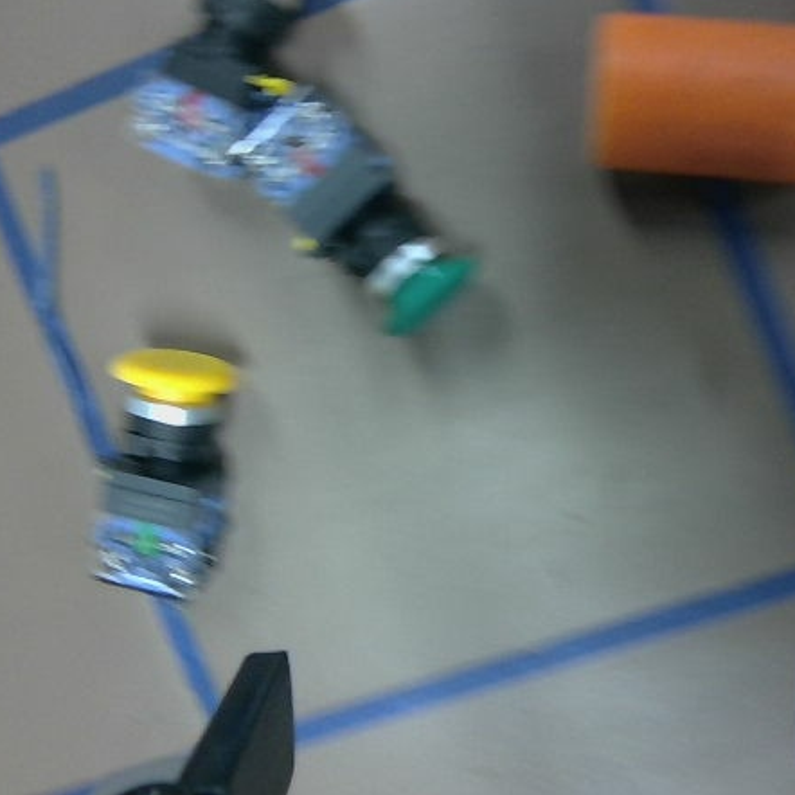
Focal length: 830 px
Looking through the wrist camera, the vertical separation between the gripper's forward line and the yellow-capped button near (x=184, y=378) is 0.04 metres up.
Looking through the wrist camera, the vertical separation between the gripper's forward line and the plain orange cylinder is 0.12 metres up.
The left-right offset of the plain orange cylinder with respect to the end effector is 0.06 metres right.
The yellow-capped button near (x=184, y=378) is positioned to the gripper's left.
